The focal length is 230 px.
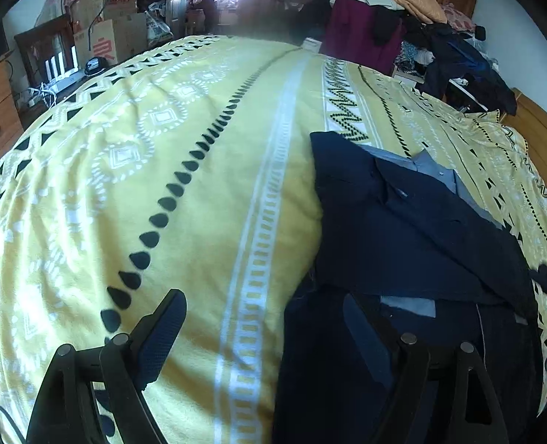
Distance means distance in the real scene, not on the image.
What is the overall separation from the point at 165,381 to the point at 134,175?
0.20 metres

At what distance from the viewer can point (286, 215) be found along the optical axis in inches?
8.35

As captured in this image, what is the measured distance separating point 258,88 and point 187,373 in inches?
17.53

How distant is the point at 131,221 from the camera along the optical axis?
0.17 metres

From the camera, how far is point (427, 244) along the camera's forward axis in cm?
22.0

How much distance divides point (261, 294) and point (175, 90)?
0.39 m

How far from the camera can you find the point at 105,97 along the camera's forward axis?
1.011ft

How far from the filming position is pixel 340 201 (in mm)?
232

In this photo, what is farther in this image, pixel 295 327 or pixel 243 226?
pixel 243 226

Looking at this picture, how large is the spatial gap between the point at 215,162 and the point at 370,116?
35.5 centimetres

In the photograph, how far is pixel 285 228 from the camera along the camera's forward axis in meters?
0.20

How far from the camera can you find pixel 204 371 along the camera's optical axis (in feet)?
0.37

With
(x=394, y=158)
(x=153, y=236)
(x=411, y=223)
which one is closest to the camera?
(x=153, y=236)

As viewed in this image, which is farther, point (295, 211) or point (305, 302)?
point (295, 211)

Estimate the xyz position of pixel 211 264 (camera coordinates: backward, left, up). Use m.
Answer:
(-0.166, 0.047, -0.032)

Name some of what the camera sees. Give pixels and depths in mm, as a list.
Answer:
- yellow patterned blanket [179, 164]: 227 mm
- dark navy garment [407, 230]: 227 mm

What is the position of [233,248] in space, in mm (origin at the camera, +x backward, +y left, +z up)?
(-179, 32, -21)

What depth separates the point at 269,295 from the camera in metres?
0.16
